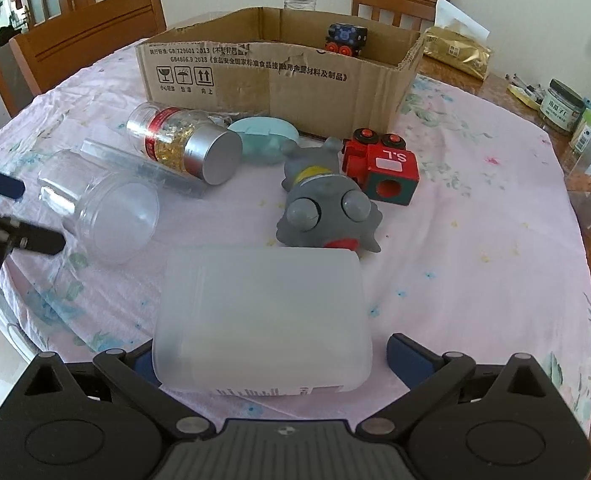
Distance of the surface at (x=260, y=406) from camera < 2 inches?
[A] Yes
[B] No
[B] No
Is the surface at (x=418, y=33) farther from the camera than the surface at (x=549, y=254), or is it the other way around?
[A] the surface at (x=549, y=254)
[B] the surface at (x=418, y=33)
[B] the surface at (x=418, y=33)
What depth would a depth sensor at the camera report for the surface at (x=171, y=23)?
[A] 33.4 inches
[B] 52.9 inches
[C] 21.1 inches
[B] 52.9 inches
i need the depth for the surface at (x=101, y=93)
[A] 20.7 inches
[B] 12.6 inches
[B] 12.6 inches
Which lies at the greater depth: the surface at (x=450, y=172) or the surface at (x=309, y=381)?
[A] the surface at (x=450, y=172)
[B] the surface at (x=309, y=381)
[A] the surface at (x=450, y=172)
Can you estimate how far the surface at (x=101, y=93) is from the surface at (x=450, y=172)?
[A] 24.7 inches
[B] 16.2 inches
[B] 16.2 inches
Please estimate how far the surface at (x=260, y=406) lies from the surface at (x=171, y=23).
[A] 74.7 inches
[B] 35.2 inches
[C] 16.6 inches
[A] 74.7 inches
